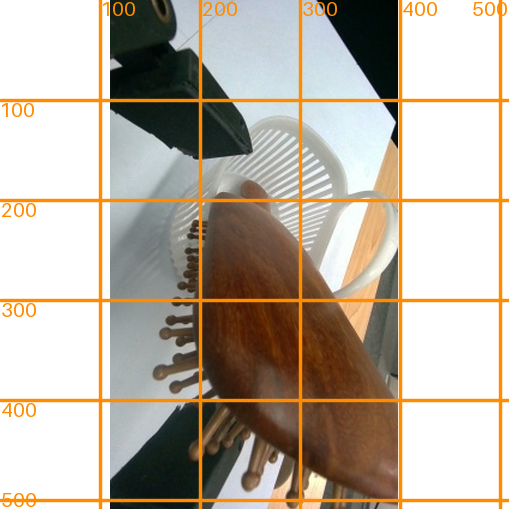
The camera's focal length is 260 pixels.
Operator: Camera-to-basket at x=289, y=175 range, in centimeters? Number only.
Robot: 23.3
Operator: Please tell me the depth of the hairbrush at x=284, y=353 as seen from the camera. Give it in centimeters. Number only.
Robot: 5.1
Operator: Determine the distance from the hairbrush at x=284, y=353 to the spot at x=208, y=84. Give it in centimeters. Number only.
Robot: 6.5
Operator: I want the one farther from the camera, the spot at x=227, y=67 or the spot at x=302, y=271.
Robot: spot at x=227, y=67
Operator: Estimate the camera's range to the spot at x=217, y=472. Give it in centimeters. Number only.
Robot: 6.8
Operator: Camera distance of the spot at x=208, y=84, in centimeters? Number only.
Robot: 6.4
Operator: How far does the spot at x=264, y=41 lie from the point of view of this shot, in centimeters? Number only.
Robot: 31.0
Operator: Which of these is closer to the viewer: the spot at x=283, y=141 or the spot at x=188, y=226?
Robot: spot at x=188, y=226
